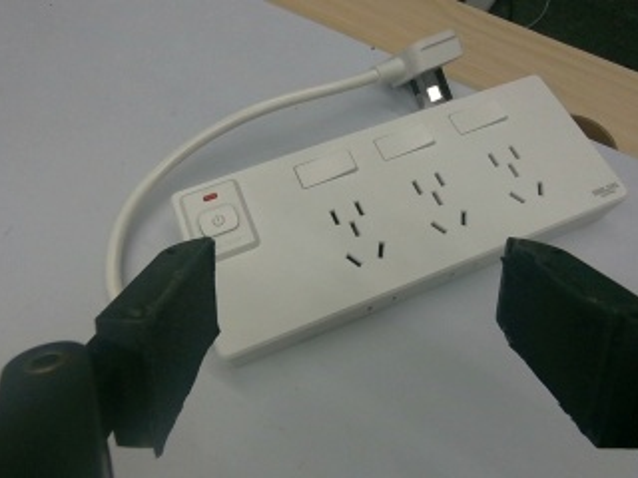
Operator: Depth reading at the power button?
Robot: about 8.0 in
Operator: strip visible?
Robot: yep
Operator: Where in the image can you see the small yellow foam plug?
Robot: not in frame
